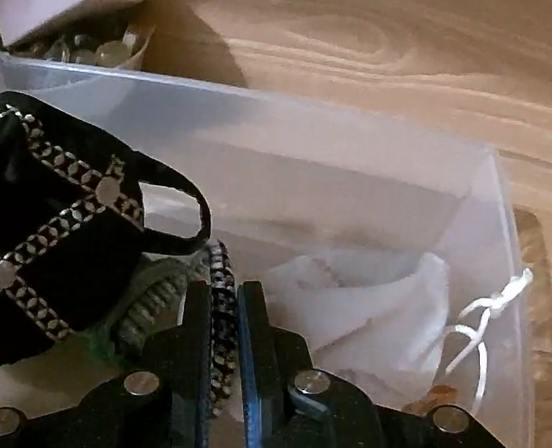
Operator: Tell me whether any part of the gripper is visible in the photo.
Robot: Yes, the gripper's dark fingers are visible at the bottom of the photo.
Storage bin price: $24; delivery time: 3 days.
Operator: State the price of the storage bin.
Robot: $24
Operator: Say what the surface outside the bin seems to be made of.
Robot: It seems to be made of wood, or something with a wood-grain finish.
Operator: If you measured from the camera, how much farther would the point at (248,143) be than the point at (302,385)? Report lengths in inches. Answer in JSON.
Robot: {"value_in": 4.7}
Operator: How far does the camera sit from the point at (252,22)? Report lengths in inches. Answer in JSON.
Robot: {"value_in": 10.6}
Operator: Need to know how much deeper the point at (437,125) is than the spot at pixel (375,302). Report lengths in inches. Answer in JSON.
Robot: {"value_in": 6.8}
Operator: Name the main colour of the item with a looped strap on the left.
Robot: It is mainly black.
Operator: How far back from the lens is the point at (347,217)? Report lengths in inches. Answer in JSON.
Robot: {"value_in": 8.5}
